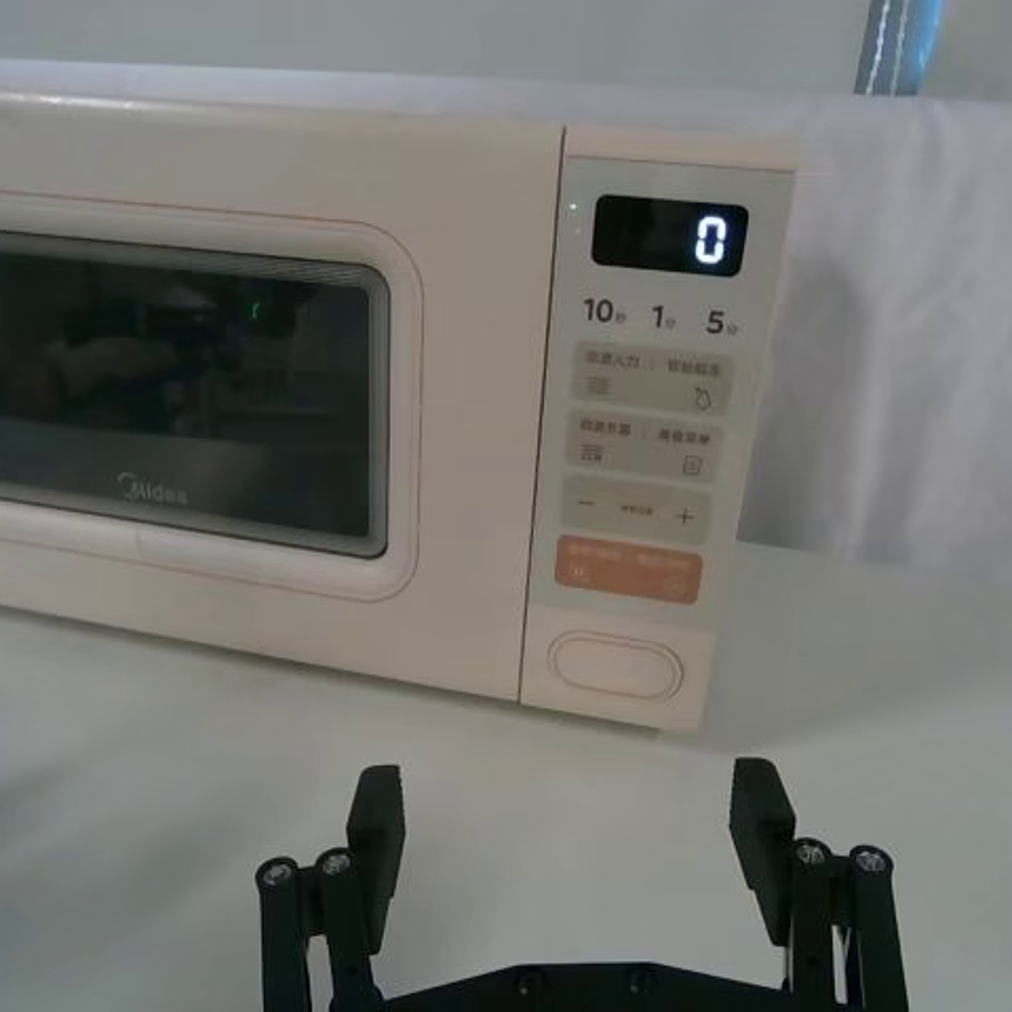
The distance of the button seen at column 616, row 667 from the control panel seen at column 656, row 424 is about 11cm.
